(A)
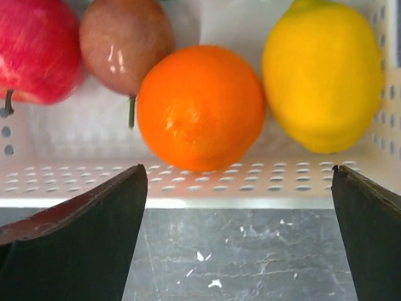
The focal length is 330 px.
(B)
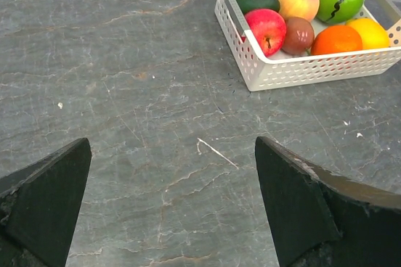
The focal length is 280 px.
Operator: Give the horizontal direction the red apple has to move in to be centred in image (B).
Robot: left
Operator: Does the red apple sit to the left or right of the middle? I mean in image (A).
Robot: left
